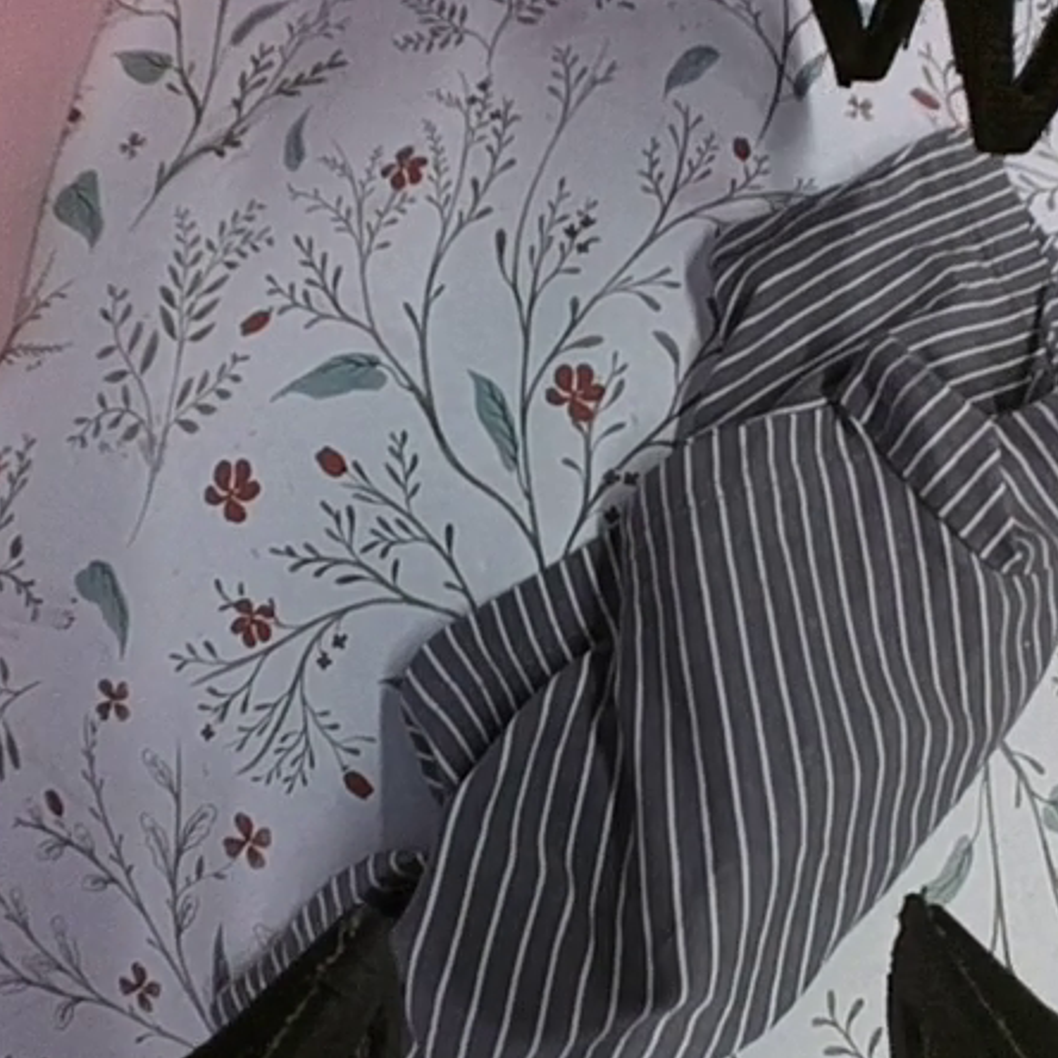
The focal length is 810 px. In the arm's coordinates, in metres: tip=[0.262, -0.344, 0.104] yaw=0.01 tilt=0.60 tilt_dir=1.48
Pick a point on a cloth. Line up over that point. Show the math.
Cloth: at (694, 739)
Where the gripper would land: (628, 854)
Gap right in the image ~ 0.012 m
Gap up in the image ~ 0.023 m
Image right, in the arm's axes = (cos(yaw), sin(yaw)) = (cos(0.01), sin(0.01)) = (1.000, 0.010)
Image up, in the arm's axes = (-sin(yaw), cos(yaw)) = (-0.010, 1.000)
Move = gap right * image right + gap up * image up = 0.012 * (1.000, 0.010) + 0.023 * (-0.010, 1.000) = (0.012, 0.023) m
New position = tip + move = (0.262, -0.344) + (0.012, 0.023) = (0.274, -0.321) m
Length of the move = sqrt(0.012**2 + 0.023**2) = 0.026 m
Lined up before moving (within 0.02 m)? 0.026 >= 0.02, so no
